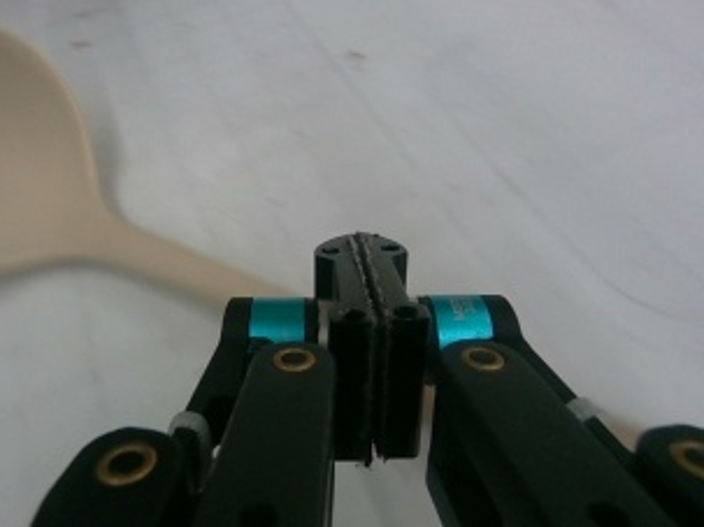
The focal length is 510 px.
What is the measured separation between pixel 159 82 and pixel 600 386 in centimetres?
20.5

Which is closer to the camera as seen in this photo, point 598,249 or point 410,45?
point 598,249

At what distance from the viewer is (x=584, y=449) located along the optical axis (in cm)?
5.4

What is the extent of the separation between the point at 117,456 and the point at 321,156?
152 millimetres

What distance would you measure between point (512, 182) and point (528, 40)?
0.085 m

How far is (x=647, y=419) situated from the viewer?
138mm

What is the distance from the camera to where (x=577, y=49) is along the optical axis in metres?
0.222

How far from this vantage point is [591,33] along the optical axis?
8.99 inches

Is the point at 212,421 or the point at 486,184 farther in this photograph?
the point at 486,184

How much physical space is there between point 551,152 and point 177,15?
18.9 centimetres

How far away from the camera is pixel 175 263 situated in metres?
0.165

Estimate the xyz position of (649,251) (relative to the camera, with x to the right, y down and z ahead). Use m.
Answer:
(0.092, -0.004, 0.166)

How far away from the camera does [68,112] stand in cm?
19.4

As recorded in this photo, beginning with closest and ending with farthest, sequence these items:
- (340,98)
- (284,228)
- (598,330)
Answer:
1. (598,330)
2. (284,228)
3. (340,98)

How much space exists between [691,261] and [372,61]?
14.1 cm

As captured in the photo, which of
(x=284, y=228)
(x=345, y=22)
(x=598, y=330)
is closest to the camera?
(x=598, y=330)

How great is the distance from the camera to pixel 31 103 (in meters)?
0.188

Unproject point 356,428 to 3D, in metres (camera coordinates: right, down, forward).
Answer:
(0.001, 0.025, 0.076)

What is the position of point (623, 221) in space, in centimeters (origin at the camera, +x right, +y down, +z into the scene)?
(8.8, -1.4, 17.3)

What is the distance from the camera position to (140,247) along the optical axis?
169 mm

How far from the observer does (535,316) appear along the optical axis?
15.4 centimetres

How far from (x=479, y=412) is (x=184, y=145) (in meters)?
0.172

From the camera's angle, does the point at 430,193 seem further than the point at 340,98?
No
